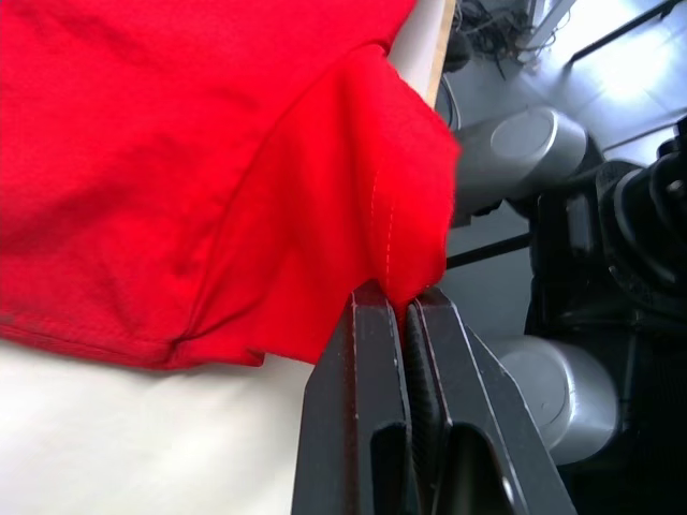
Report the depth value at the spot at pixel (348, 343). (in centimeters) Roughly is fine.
7 centimeters.
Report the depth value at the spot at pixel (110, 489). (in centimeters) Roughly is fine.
12 centimeters.
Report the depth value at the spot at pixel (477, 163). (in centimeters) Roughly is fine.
38 centimeters.
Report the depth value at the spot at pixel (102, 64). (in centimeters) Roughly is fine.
17 centimeters.
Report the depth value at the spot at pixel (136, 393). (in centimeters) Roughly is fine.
13 centimeters.
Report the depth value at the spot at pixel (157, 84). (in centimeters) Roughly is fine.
17 centimeters.
